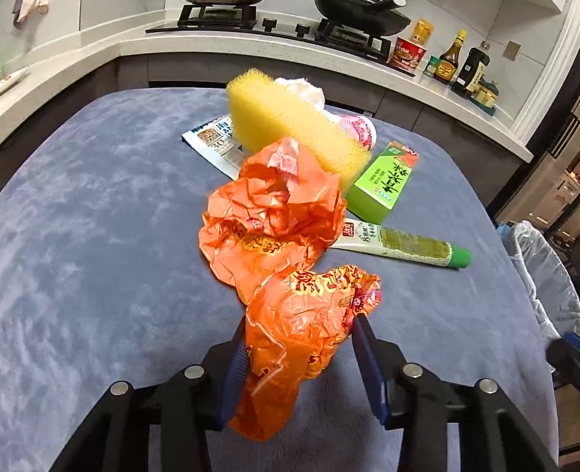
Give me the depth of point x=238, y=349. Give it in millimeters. 90
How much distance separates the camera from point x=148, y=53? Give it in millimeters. 446
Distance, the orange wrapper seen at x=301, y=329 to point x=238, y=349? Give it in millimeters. 26
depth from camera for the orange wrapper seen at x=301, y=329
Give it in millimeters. 100
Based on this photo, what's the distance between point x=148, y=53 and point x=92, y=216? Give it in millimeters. 519
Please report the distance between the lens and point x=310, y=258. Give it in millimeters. 168
